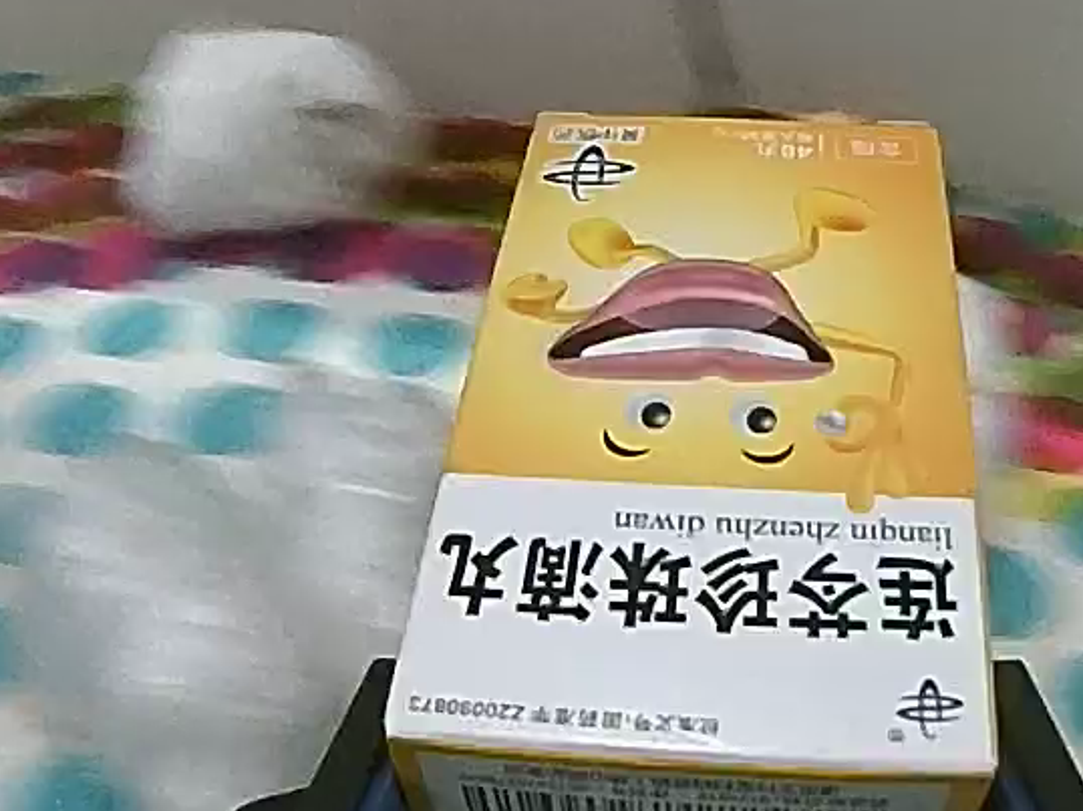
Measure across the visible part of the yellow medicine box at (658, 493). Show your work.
Actual span ≈ 4.8 cm
Edges: (444, 482), (976, 510)
Span in pixels = √((976 - 444)² + (510 - 482)²) = 533 px
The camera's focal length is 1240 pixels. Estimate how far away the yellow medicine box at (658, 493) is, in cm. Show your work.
Distance = focal length × actual span / span in pixels = 1240 × 4.8 / 533 = 11.2 cm
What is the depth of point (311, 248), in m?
0.301
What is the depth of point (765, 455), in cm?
11.4
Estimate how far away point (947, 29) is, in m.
0.338
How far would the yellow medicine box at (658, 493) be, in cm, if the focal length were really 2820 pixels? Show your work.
Distance = focal length × actual span / span in pixels = 2820 × 4.8 / 533 = 25.4 cm
